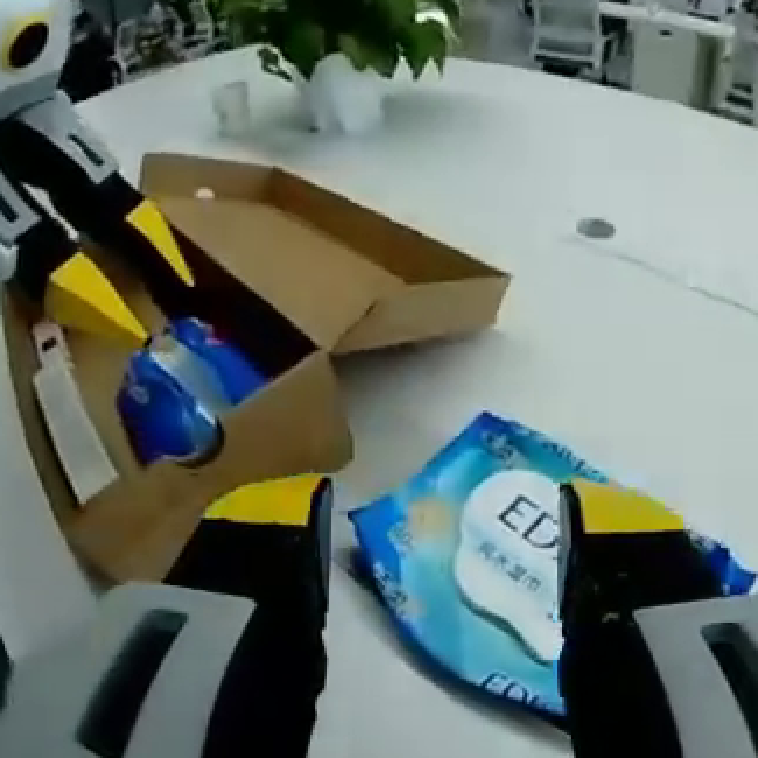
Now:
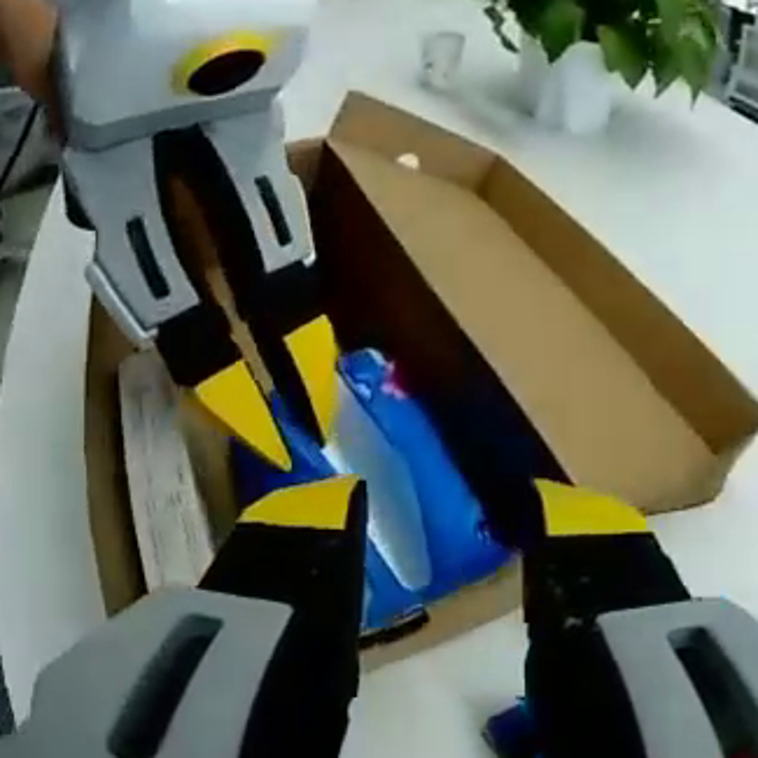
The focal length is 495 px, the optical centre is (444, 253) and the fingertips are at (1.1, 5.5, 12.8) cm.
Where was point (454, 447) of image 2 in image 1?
[254, 359]
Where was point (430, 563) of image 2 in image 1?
[231, 403]
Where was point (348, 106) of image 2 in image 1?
[146, 165]
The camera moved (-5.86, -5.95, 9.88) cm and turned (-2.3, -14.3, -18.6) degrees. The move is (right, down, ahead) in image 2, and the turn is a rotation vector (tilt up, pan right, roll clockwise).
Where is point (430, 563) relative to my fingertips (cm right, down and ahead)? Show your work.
Match in image 1: (231, 403)
Lens distortion: too large to triangulate
Depth by eye ≈ 15.1 cm
Right of the camera ≈ -0.5 cm
Down from the camera ≈ 11.0 cm
Offset = (right, down, depth) - fingertips = (-0.5, 11.0, 15.1) - (1.1, 5.5, 12.8) = (-1.6, 5.5, 2.3) cm
Between the fingers? no
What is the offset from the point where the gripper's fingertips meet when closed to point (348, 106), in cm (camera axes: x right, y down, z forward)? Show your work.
Match in image 1: (146, 165)
Lens distortion: too large to triangulate
Depth by eye ≈ 32.9 cm
Right of the camera ≈ -6.7 cm
Down from the camera ≈ -10.3 cm
Offset = (right, down, depth) - fingertips = (-6.7, -10.3, 32.9) - (1.1, 5.5, 12.8) = (-7.8, -15.8, 20.1) cm
Between the fingers? no
